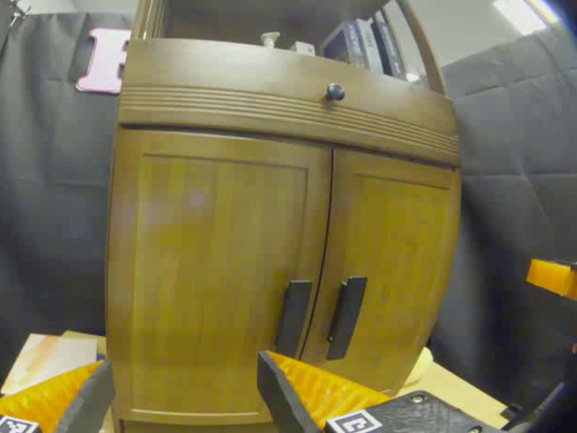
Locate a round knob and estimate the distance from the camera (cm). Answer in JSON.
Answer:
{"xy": [335, 92], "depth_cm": 40.4}

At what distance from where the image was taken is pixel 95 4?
3.815ft

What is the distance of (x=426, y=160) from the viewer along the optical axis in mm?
493

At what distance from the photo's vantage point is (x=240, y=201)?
0.384 meters

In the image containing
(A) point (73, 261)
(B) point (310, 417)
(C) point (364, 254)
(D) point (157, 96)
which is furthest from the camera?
(A) point (73, 261)

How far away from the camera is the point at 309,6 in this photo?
26.31 inches

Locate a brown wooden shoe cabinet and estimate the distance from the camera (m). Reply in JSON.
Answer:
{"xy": [275, 153], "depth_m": 0.397}

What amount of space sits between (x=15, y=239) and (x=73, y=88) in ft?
2.006

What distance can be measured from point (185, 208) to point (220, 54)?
0.846ft

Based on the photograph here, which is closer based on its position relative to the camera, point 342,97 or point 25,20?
point 342,97

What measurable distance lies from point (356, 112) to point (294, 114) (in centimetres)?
10.9

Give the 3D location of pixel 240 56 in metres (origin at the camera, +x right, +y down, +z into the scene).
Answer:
(-0.049, -0.263, 0.375)

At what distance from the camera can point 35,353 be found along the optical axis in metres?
0.396

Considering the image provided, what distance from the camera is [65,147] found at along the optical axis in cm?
70.6

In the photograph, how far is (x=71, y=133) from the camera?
715mm

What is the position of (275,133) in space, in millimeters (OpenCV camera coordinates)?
(-13, -128, 399)

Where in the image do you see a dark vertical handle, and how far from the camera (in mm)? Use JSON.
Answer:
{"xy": [293, 317], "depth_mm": 387}

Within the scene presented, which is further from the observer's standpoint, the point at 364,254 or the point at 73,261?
the point at 73,261

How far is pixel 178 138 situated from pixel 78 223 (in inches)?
24.87

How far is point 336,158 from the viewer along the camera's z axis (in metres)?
0.431
